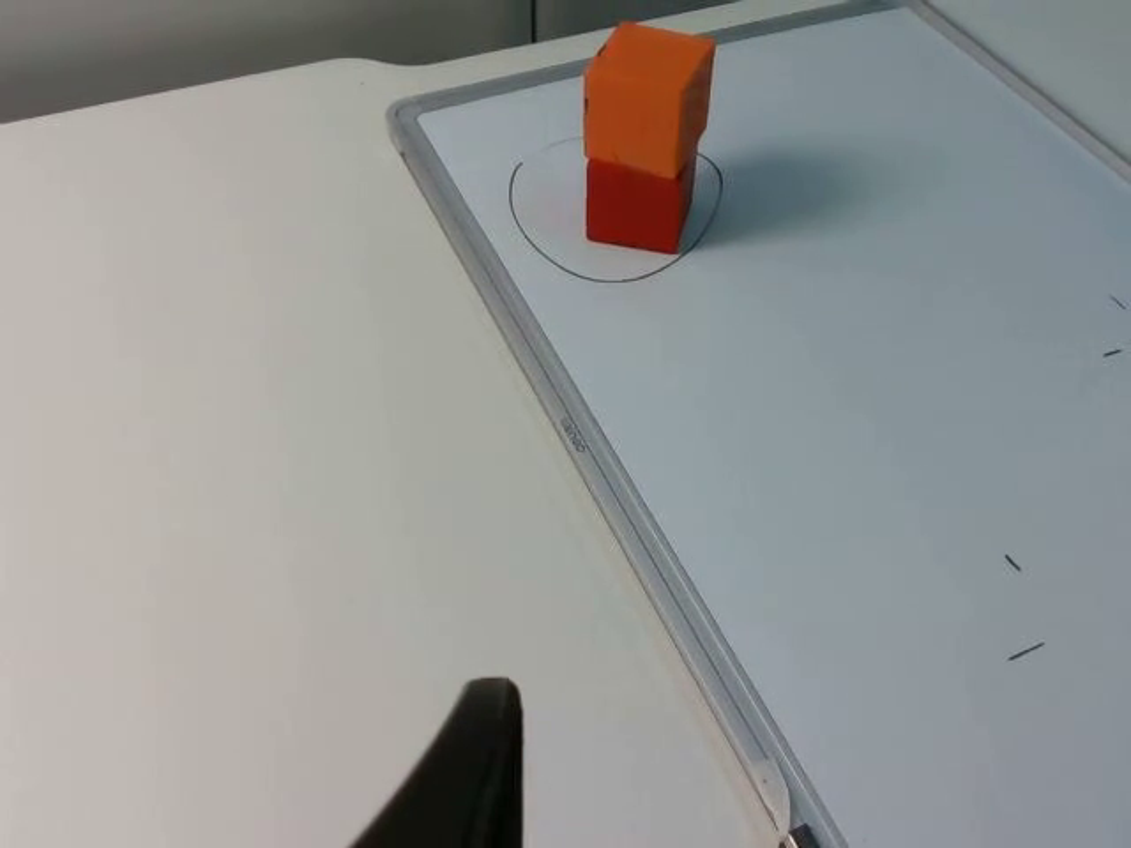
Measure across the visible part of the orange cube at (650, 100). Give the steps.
Actual size ≈ 6.4 cm
Edge pixels: (586, 88), (707, 112)
Size in pixels = √((707 − 586)² + (112 − 88)²) = 123 px
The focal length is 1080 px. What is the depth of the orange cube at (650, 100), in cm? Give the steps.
Depth = focal length × actual size ÷ size in pixels = 1080 × 6.4 ÷ 123 = 56.2 cm
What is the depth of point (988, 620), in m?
0.440
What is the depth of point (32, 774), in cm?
40.1
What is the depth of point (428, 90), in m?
0.705
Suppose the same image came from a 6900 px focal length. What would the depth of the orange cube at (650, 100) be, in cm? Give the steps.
Depth = focal length × actual size ÷ size in pixels = 6900 × 6.4 ÷ 123 = 359.0 cm
